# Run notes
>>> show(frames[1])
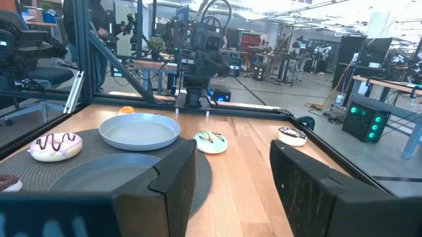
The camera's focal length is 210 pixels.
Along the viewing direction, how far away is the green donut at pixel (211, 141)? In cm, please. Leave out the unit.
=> 49.7
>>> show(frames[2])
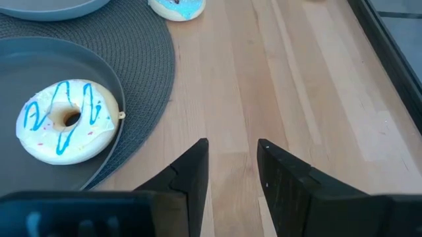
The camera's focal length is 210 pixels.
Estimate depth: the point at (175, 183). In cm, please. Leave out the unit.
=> 6.3
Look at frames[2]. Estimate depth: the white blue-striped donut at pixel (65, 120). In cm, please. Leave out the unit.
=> 20.0
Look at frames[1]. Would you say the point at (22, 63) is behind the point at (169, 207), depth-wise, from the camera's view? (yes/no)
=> yes
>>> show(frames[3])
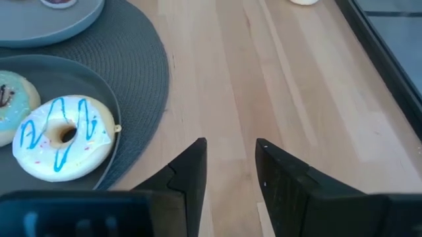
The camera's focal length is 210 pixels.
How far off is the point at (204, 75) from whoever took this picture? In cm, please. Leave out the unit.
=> 28.4
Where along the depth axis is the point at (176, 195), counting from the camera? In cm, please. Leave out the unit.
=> 5.4
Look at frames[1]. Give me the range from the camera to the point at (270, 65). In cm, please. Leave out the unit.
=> 462.2
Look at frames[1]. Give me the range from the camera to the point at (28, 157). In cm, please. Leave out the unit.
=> 39.6
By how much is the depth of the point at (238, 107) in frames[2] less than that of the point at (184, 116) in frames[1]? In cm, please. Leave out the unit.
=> 46.4
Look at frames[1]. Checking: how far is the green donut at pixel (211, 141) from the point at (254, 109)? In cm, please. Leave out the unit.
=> 38.0
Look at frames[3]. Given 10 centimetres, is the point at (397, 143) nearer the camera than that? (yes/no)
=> no
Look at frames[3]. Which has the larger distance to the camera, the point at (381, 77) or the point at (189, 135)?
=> point at (381, 77)
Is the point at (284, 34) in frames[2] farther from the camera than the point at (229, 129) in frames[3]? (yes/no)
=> yes
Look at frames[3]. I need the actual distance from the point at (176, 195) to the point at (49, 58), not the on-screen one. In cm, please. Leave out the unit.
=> 26.6
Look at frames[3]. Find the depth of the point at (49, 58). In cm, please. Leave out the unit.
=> 23.6
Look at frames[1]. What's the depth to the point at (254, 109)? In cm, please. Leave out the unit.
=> 82.6
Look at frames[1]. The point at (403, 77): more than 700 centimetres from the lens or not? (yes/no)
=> no
